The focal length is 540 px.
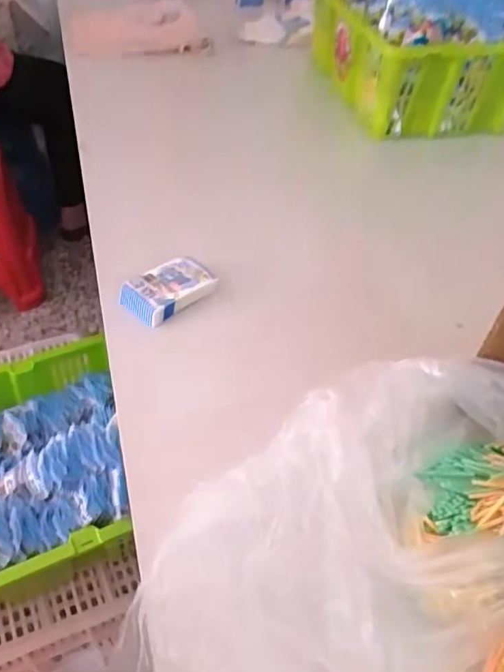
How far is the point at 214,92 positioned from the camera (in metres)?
1.233

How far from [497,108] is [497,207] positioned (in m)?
0.251

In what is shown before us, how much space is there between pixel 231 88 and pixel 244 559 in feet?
3.451

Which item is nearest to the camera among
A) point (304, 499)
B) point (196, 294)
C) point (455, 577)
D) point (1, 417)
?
point (455, 577)

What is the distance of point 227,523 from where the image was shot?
452 mm

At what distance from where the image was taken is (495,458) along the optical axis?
507 millimetres

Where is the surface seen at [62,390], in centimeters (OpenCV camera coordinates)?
(-31.5, 9.2, 86.1)

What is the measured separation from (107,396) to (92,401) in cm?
2.6

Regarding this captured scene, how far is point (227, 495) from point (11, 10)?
3.979ft

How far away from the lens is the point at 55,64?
4.105 feet

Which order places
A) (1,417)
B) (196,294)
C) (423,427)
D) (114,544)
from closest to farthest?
1. (423,427)
2. (196,294)
3. (114,544)
4. (1,417)

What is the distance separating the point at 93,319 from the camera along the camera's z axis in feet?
4.969

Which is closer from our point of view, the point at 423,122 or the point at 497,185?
the point at 423,122

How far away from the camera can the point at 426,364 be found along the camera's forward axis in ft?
1.566

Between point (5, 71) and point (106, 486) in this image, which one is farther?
point (5, 71)

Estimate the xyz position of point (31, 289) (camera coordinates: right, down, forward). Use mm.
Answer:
(-616, -125, 1470)

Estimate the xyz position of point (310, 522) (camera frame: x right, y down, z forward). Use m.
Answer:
(0.045, 0.150, 0.426)

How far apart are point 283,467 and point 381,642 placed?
0.487ft

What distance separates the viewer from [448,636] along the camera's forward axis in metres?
0.394

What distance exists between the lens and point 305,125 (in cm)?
118.9

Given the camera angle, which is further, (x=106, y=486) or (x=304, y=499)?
(x=106, y=486)

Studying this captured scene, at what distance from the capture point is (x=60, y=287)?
5.219 feet
